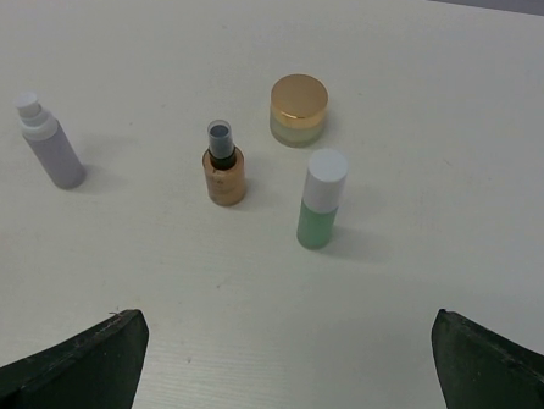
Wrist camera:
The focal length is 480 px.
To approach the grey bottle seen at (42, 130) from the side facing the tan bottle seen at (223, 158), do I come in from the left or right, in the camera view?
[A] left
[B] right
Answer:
B
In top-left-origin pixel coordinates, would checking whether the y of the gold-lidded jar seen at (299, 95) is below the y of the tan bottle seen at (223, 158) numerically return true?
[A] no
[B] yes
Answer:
B
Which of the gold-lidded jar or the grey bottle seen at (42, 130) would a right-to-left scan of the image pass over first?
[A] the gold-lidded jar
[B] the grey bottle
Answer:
A
